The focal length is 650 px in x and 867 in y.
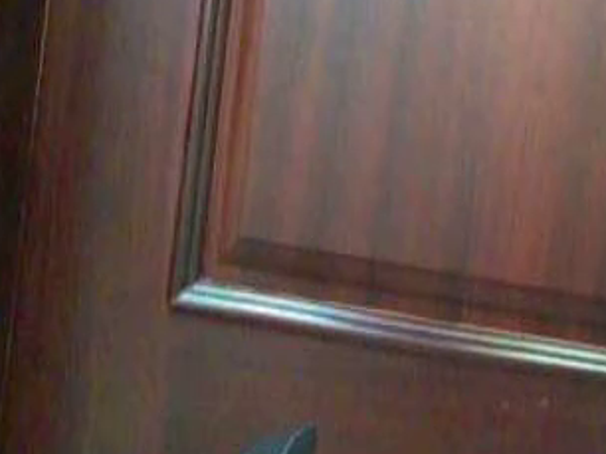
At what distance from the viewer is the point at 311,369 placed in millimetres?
464

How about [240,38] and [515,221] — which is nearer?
[515,221]

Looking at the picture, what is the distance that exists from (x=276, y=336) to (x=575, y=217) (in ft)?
0.727

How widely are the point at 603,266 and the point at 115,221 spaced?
1.141 ft

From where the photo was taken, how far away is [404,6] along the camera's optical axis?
0.465 metres

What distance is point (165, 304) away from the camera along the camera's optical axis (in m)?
0.487

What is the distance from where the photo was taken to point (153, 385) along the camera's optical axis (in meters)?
0.486

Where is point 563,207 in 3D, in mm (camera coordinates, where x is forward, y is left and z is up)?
(436, -184, 11)

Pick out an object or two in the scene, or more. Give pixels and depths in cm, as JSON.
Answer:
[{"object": "door panel", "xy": [490, 44], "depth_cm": 45.2}]

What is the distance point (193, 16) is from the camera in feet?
1.620

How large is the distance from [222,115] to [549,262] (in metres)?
0.247

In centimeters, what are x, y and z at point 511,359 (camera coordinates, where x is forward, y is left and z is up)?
(43.5, -14.6, -7.0)

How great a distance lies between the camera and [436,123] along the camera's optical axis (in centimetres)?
45.7

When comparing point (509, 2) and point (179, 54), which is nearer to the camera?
point (509, 2)

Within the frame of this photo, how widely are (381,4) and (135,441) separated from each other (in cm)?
29.0

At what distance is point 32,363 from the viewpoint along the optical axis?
501mm

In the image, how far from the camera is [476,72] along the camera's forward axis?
45.3 centimetres
